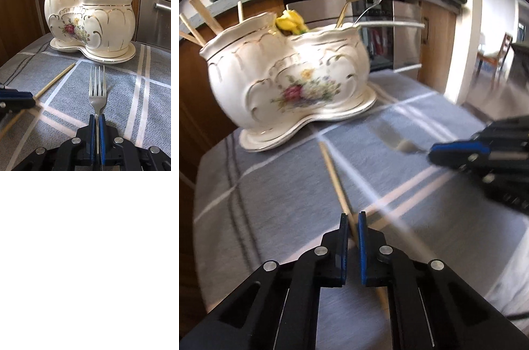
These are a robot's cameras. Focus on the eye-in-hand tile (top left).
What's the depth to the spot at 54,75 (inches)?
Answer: Somewhere near 7.6 inches.
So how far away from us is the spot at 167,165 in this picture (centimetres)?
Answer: The depth is 4.2 centimetres.
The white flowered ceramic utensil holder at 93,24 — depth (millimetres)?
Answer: Estimated at 137 millimetres.
